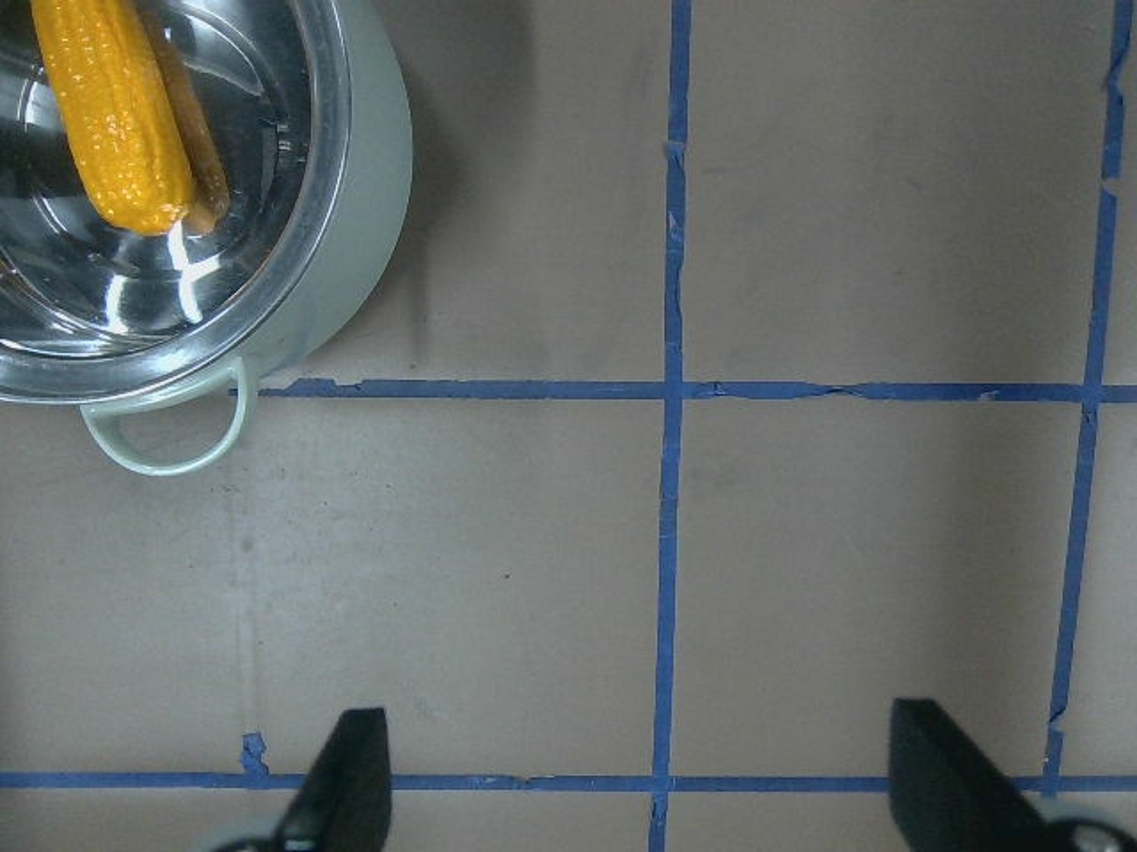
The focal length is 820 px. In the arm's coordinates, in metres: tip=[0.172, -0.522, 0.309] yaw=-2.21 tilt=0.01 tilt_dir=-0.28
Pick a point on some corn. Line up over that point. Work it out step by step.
Corn: at (103, 75)
Going straight down, the gripper lands at: (598, 485)
Error right in the image ≈ -0.217 m
Error up in the image ≈ 0.200 m
Image right, in the arm's axes = (cos(yaw), sin(yaw)) = (cos(-2.21), sin(-2.21)) = (-0.597, -0.803)
Image up, in the arm's axes = (-sin(yaw), cos(yaw)) = (0.803, -0.597)
Move = error right × image right + error up × image up = -0.217 × (-0.597, -0.803) + 0.200 × (0.803, -0.597) = (0.290, 0.055) m
Goal = tip + move = (0.172, -0.522) + (0.290, 0.055) = (0.462, -0.467) m
Distance to move = √(0.290² + 0.055²) = 0.295 m
Lined up to begin with (within 0.02 m)? 0.295 ≥ 0.02, so no
